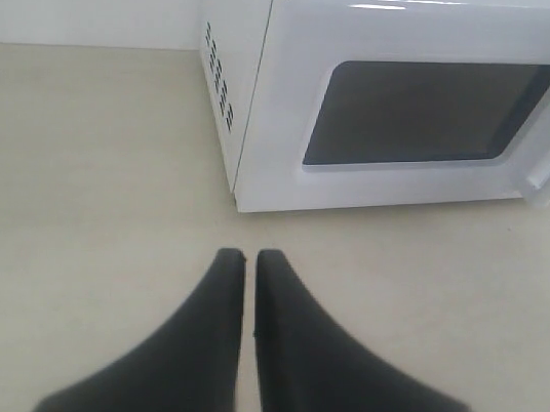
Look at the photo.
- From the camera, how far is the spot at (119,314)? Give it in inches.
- 17.1 inches
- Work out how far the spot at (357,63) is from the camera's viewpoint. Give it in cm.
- 39.1 centimetres
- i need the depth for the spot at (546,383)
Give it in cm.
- 47.0 centimetres
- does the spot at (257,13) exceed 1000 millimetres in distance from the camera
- No
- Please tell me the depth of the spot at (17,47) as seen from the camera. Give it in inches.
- 25.1 inches
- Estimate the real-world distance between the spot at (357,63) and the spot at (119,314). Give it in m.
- 0.286 metres
